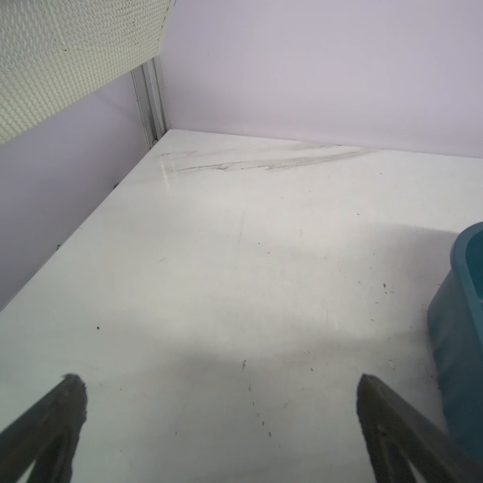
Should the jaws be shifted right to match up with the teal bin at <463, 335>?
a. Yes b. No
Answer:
a
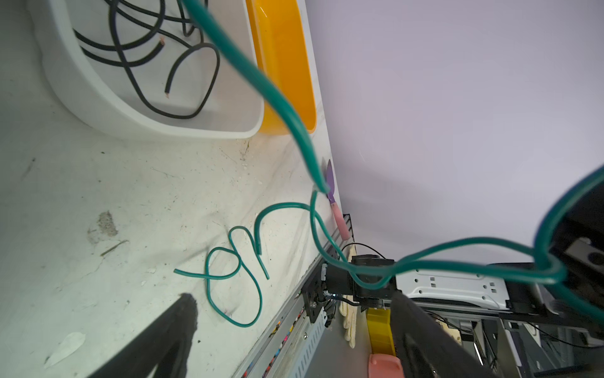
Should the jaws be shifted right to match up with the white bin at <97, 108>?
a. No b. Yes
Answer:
a
